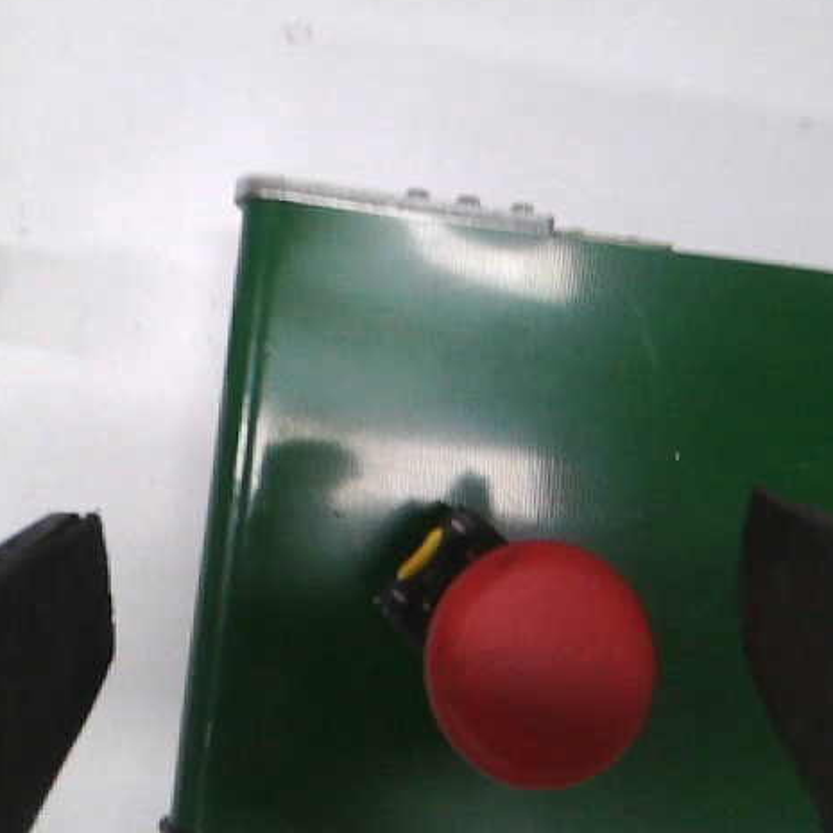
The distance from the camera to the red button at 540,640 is 6 inches.
